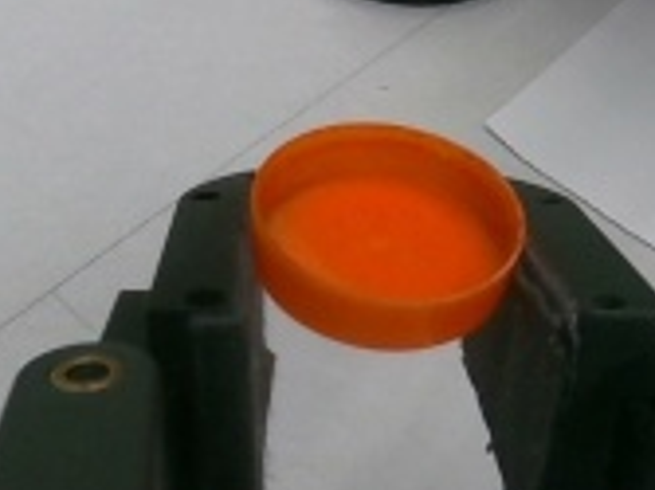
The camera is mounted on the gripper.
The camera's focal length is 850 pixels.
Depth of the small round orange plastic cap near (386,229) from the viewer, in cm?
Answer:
It's about 10.8 centimetres away.
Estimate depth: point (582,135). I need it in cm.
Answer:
20.5 centimetres.
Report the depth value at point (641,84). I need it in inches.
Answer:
Point (641,84) sits about 8.6 inches away.
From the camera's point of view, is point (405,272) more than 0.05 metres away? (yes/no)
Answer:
yes
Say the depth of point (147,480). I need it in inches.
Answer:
The camera is 2.5 inches from point (147,480).
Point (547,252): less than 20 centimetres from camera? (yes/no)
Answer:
yes
